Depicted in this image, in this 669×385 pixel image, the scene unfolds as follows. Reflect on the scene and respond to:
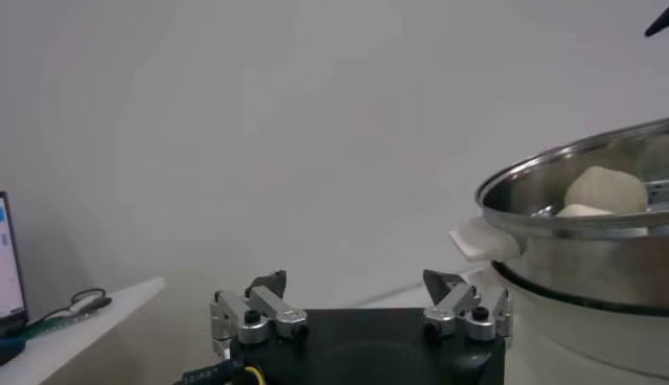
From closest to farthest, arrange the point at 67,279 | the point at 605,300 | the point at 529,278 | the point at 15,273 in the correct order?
1. the point at 605,300
2. the point at 529,278
3. the point at 15,273
4. the point at 67,279

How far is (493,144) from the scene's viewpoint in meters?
0.644

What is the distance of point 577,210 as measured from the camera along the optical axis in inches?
12.60

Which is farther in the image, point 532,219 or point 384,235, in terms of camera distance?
point 384,235

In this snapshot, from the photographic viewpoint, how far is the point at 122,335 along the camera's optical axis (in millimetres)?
757

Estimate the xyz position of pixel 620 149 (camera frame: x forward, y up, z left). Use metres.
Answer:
(0.421, 0.058, -0.351)

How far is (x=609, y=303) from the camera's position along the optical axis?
24.1 cm

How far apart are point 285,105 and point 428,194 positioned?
32.2 cm

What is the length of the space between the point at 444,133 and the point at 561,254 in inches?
16.57

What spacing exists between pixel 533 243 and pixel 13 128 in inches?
37.08

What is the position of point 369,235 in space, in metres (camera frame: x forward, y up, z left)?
(0.688, -0.080, -0.063)

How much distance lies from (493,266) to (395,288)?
36.7cm

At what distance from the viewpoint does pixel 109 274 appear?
0.736 m

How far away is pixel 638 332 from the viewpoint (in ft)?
0.775

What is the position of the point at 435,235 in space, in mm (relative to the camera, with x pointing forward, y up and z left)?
(681, -80, -194)

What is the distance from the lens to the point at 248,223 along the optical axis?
2.287 feet

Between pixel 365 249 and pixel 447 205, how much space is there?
0.184 meters

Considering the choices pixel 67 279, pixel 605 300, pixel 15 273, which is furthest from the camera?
pixel 67 279

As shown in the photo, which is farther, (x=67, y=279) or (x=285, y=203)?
(x=67, y=279)

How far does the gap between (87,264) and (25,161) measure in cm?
24.5

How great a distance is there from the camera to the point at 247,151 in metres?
0.672

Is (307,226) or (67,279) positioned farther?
(67,279)

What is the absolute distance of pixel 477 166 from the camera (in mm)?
653
